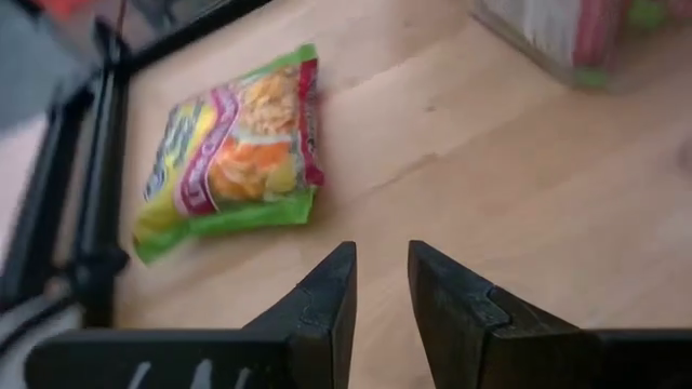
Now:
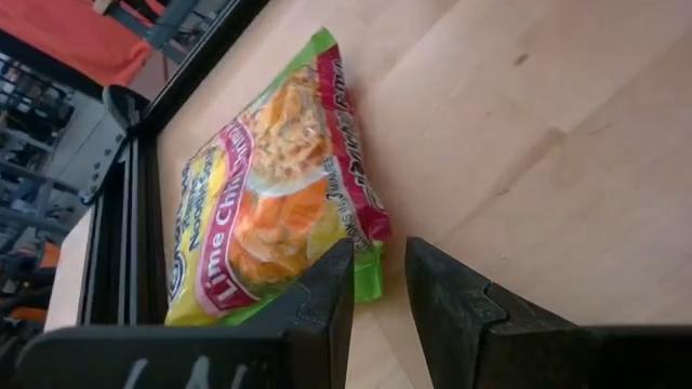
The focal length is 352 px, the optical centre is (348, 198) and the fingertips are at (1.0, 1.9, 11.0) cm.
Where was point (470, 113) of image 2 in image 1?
[391, 131]
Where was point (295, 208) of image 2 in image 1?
[265, 154]
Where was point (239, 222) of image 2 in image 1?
[221, 153]
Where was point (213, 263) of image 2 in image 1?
[194, 177]
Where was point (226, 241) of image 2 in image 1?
[208, 164]
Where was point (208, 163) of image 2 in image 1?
[197, 110]
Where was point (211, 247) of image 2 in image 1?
[194, 167]
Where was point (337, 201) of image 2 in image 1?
[295, 157]
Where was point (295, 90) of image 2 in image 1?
[281, 79]
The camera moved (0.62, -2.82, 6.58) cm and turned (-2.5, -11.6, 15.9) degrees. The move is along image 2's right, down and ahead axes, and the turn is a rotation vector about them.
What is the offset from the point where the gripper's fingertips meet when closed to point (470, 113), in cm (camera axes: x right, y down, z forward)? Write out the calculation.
Same point in image 1: (391, 131)
Lens distortion: small
With the camera's turn undone = (391, 131) rotated by (2.5, 11.6, -15.9) degrees = (442, 92)
Parallax in x = 442 - 470 = -28 px
Pixels from centre = 442 - 348 = 94 px
Depth = (focal length × move right - pixels from centre × move ahead) / parallax = (352 × 0.62 - 94 × 6.58) / (-28) = (218.24 - 618.52) / (-28) = -400.28 / (-28) = 14.3 cm
Right of the camera = (x - centre x) × depth / focal length = (470 - 348) × 14.3 / 352 = 5.0 cm
Down from the camera = (y - centre y) × depth / focal length = (113 - 198) × 14.3 / 352 = -3.5 cm
Offset = (right, down, depth) - fingertips = (5.0, -3.5, 14.3) - (1.0, 1.9, 11.0) = (4.0, -5.4, 3.3) cm
Between the fingers? no
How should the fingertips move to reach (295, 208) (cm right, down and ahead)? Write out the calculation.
Same point in image 1: (265, 154)
Lens distortion: small
With the camera's turn undone = (265, 154) rotated by (2.5, 11.6, -15.9) degrees = (326, 154)
Parallax in y = 154 - 208 = -54 px
Pixels from centre = 154 - 198 = -44 px
Depth = (focal length × move down - pixels from centre × move ahead) / parallax = (352 × (-2.82) - (-44) × 6.58) / (-54) = (-992.64 - (-289.52)) / (-54) = -703.12 / (-54) = 13.0 cm
Right of the camera = (x - centre x) × depth / focal length = (295 - 348) × 13.0 / 352 = -2.0 cm
Down from the camera = (y - centre y) × depth / focal length = (208 - 198) × 13.0 / 352 = 0.4 cm
Offset = (right, down, depth) - fingertips = (-2.0, 0.4, 13.0) - (1.0, 1.9, 11.0) = (-3.0, -1.5, 2.0) cm
Between the fingers? no
